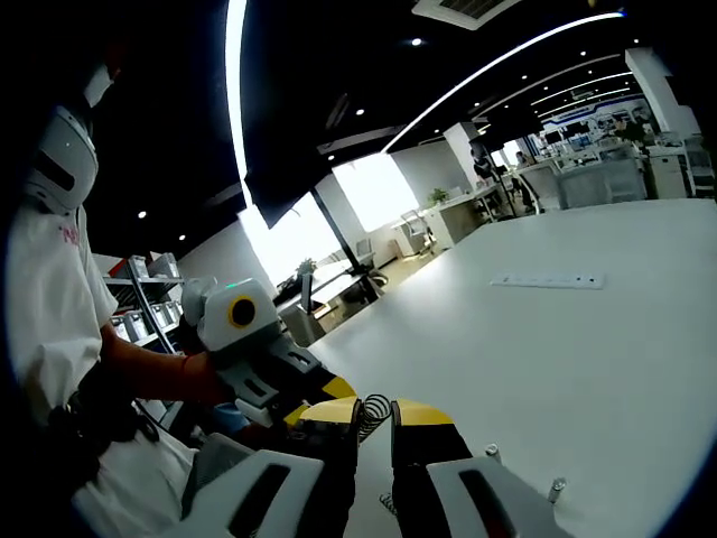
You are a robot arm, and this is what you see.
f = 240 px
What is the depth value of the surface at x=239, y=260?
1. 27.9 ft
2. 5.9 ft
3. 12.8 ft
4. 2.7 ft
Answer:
3.
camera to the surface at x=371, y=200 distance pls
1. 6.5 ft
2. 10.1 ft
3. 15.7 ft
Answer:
3.
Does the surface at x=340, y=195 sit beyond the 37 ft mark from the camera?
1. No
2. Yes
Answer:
1.
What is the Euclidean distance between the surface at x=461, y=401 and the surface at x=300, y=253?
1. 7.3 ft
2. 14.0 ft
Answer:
2.
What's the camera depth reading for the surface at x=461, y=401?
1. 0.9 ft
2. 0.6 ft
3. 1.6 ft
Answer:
1.
